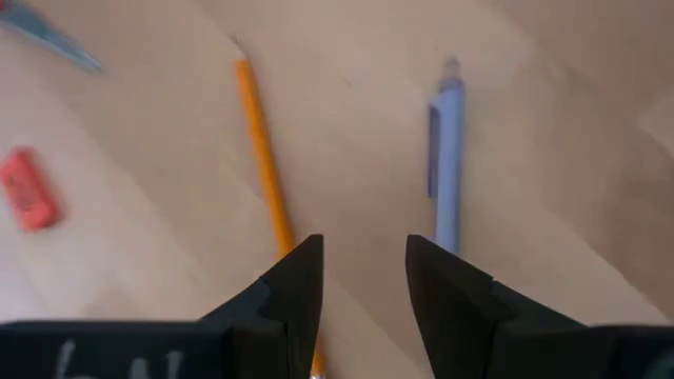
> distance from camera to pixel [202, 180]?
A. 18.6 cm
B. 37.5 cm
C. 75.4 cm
A
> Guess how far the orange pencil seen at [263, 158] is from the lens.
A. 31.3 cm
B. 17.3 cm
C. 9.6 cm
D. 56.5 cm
B
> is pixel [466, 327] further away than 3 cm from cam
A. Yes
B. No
A
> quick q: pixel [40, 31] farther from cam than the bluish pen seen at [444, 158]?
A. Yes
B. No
A
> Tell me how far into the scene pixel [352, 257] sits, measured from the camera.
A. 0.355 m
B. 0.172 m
B
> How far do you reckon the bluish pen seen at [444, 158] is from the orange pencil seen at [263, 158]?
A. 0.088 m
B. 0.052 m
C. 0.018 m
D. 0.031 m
A
